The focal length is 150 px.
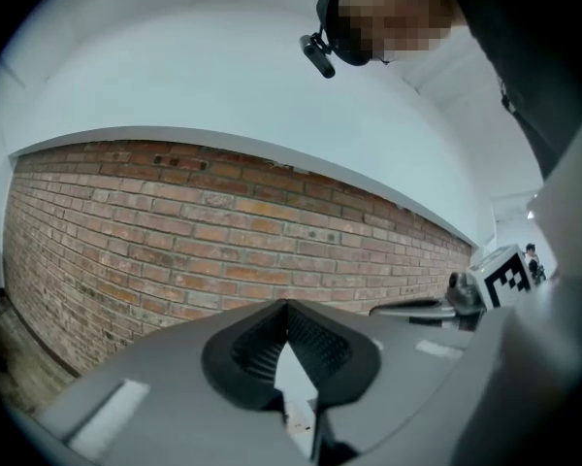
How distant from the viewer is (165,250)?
1.287 feet

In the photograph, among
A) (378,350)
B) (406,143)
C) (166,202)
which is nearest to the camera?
(378,350)

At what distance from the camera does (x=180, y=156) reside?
16.20 inches

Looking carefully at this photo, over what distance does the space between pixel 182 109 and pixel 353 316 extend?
58.6 cm

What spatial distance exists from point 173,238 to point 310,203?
500 millimetres

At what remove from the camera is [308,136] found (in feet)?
1.308

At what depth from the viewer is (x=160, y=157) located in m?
0.388

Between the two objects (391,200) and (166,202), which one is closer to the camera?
(166,202)

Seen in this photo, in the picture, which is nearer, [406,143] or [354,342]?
[354,342]

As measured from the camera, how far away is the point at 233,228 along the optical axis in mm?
461

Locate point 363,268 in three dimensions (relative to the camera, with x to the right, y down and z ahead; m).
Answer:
(0.320, 0.158, 0.604)

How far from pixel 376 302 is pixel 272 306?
2.456 ft

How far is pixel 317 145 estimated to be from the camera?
15.98 inches

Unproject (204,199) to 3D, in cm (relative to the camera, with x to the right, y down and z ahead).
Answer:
(-28.8, -11.1, 43.6)

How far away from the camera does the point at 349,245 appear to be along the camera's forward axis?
0.586 meters

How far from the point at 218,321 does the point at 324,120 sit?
576 millimetres

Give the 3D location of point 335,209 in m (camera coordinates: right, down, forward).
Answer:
(0.179, -0.096, 0.573)

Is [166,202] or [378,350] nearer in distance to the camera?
[378,350]

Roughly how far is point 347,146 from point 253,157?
336 millimetres

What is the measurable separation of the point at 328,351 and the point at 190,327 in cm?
6.5

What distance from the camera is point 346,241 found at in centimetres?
58.3

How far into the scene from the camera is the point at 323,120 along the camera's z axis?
16.42 inches

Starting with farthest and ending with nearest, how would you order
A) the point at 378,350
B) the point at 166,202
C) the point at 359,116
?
the point at 359,116
the point at 166,202
the point at 378,350
